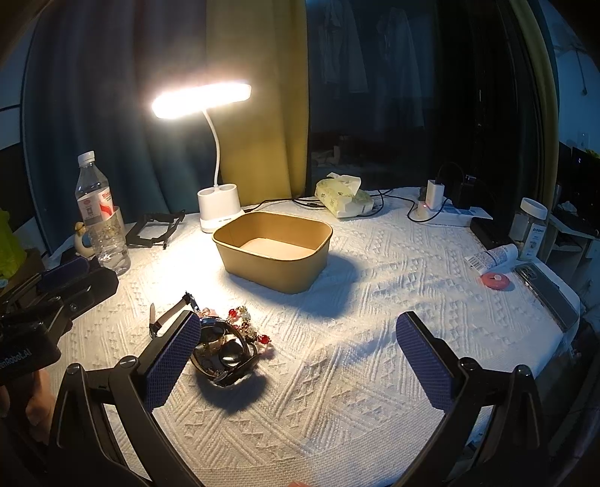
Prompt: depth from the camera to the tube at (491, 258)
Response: Approximately 28.5 cm

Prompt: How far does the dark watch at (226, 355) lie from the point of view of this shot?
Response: Approximately 20.8 cm

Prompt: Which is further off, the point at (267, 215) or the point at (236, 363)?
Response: The point at (267, 215)

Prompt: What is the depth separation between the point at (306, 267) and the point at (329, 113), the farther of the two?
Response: Approximately 26.3 cm

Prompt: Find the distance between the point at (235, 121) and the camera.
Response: Approximately 45.3 cm

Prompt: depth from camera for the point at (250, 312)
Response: Approximately 26.9 cm

